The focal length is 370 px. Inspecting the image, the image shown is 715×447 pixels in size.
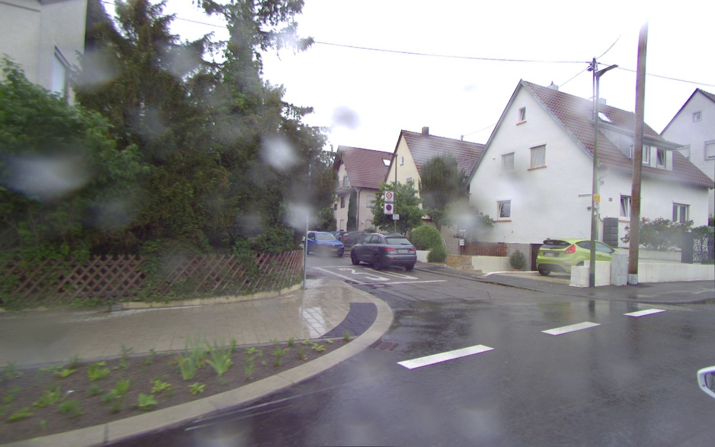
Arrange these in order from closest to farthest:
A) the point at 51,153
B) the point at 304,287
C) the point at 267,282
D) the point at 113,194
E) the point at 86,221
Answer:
the point at 51,153 → the point at 113,194 → the point at 86,221 → the point at 267,282 → the point at 304,287

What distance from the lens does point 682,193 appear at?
20332 mm

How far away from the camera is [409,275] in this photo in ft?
43.0

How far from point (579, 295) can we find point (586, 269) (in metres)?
0.82

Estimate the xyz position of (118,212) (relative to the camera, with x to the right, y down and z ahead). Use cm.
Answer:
(-472, -25, 717)

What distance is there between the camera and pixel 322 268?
1504 centimetres

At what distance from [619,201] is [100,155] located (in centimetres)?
2149

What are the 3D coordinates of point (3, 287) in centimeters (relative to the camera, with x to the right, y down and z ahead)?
(-560, 92, 575)

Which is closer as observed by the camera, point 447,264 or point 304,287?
point 304,287

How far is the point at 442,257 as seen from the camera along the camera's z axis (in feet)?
62.9

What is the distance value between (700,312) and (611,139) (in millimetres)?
9503

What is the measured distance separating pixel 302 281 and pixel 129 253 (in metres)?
4.34

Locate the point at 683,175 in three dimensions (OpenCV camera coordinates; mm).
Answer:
(17476, -2621, 19833)

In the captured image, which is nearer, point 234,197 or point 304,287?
point 234,197

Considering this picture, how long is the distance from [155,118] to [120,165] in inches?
45.1

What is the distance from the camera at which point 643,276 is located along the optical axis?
12.2 metres

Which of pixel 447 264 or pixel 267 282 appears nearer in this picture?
pixel 267 282

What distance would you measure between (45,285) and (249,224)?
3.42 m

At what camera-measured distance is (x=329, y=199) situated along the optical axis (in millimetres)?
12015

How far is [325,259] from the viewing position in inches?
735

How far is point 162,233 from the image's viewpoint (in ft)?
25.3

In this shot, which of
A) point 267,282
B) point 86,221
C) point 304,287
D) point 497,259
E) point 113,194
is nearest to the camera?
point 113,194

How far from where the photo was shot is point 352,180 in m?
42.4
